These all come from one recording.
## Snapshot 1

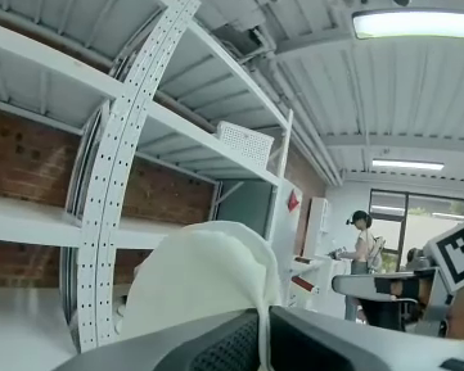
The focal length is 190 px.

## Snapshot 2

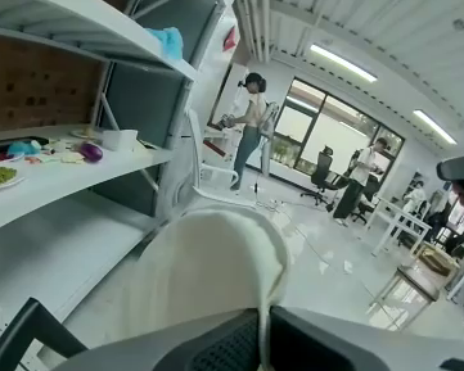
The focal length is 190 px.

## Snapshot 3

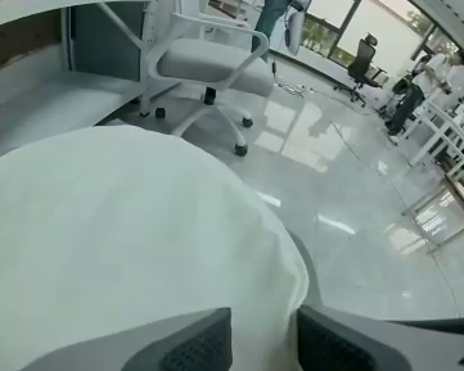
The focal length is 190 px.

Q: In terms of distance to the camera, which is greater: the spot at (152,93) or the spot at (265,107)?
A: The spot at (265,107)
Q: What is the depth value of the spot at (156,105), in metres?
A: 1.10 meters
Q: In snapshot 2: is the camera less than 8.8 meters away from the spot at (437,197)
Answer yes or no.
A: Yes
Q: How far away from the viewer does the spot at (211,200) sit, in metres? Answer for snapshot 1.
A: 1.64 meters
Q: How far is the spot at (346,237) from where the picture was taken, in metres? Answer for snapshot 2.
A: 2.51 meters
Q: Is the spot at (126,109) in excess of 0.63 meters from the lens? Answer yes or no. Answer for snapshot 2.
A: Yes
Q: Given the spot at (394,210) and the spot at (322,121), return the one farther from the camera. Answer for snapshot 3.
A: The spot at (322,121)
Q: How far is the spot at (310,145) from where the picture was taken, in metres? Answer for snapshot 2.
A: 4.74 meters
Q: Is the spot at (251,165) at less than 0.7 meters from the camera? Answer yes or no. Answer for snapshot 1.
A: No
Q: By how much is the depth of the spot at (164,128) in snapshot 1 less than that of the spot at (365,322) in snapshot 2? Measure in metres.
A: 0.15 meters
